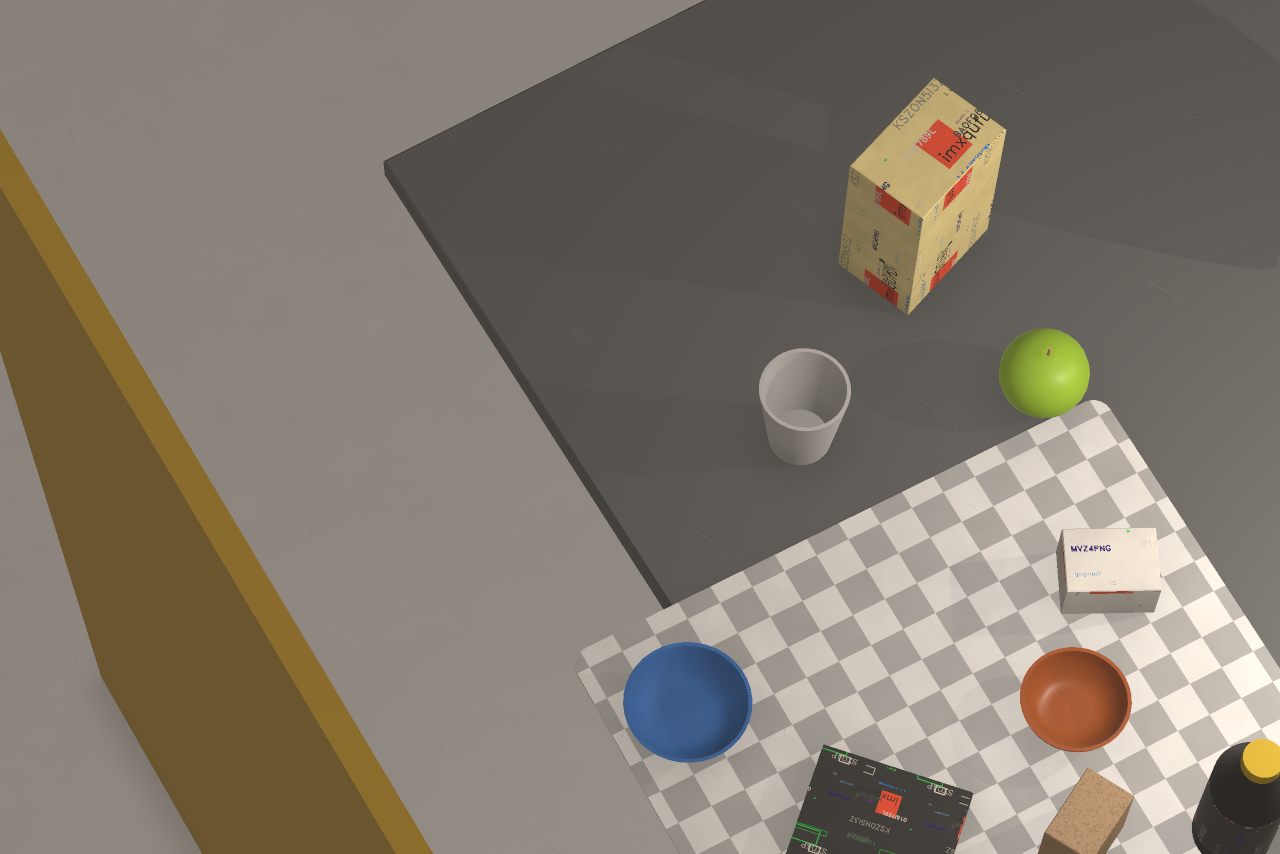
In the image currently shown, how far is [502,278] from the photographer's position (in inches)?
123.72

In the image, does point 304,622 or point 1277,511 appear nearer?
point 1277,511

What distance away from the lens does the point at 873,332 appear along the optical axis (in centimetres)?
312.5

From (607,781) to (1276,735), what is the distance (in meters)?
0.916

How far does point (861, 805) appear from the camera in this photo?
292.9 cm

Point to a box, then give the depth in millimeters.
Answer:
(920, 195), 2993 millimeters

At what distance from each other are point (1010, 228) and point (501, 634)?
843 millimetres

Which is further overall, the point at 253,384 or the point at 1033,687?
the point at 253,384

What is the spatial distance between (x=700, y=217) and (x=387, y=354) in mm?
815

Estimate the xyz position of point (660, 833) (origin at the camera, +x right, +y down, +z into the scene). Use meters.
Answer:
(0.020, 0.388, 3.701)

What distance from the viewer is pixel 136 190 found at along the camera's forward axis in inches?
157.36

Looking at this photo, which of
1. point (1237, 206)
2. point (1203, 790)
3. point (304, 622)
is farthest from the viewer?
point (304, 622)

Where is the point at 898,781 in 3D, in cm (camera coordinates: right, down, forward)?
(19.6, 26.9, 293.8)

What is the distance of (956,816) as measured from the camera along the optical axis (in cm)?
292.6

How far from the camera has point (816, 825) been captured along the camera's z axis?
2922mm

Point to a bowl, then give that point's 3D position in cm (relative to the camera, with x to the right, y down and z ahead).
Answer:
(1075, 699), at (33.5, 21.0, 298.2)

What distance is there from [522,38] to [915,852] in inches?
55.69

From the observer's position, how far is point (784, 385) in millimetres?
3054

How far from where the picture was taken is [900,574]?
303.0 cm
